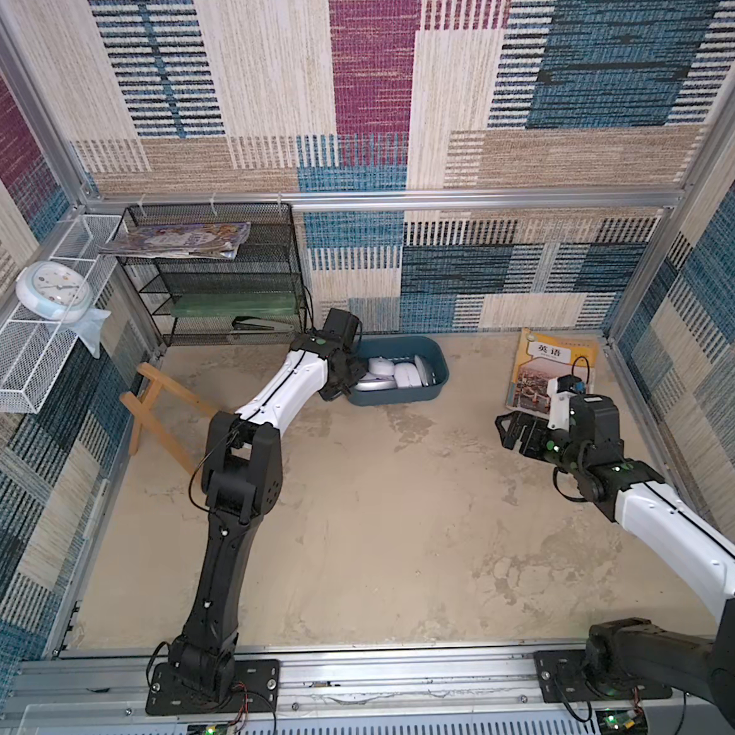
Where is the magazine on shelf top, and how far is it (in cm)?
(177, 236), 91.8 cm
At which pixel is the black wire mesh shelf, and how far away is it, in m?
(255, 296), 1.138 m
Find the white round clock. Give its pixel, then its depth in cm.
(55, 289), 76.2 cm
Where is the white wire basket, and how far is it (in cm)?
(61, 288), 76.7 cm
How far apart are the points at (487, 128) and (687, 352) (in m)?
0.610
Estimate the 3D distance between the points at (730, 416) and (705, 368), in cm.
10.8
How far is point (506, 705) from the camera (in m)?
0.738
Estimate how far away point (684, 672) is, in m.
0.524
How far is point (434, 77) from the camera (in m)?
0.795
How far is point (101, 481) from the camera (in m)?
1.009
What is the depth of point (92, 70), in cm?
77.7
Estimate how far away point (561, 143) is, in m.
0.893
